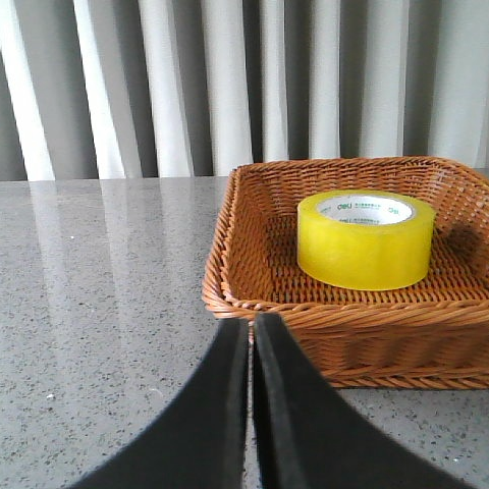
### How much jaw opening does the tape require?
0.107 m

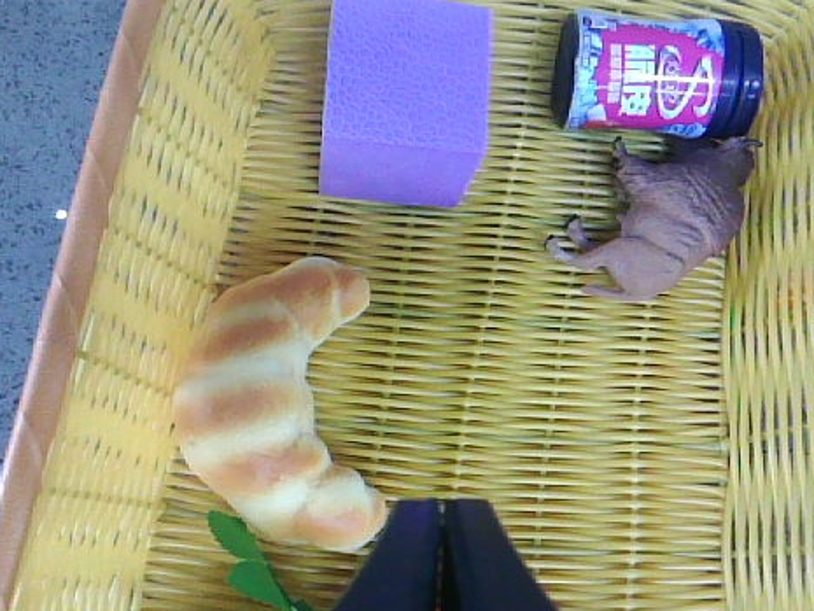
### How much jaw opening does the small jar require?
0.043 m

